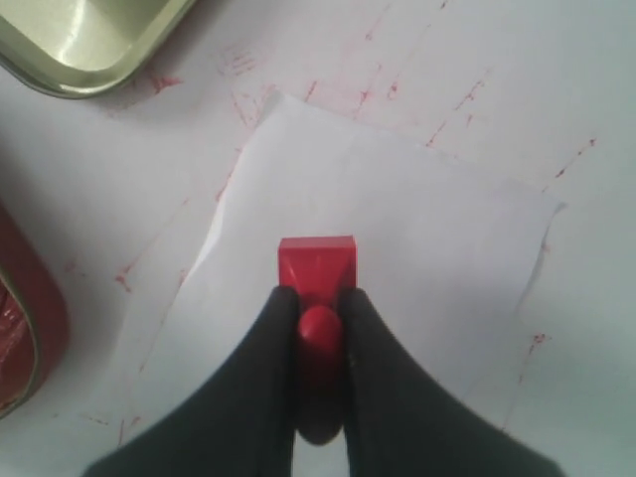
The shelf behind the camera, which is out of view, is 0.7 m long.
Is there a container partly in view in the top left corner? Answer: Yes, part of one.
So how far away from us is the white paper located at (417, 230) in this picture in mm? Return JSON. Answer: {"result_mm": 175}
Find the depth of the spot located at (316, 263). In mm, please. Return JSON. Answer: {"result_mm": 115}
between point (410, 296) and point (342, 406) which is further from camera
Return JSON. Answer: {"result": "point (410, 296)"}
I want to know how far the white paper located at (417, 230) is from the spot located at (316, 263). In mm, please. Return JSON. Answer: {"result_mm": 70}
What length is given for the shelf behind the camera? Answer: 0.7 m
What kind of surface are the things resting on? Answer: They are resting on a pale, flat surface with red marks on it.
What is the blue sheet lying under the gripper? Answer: The sheet under the gripper is white, not blue, and looks like paper.
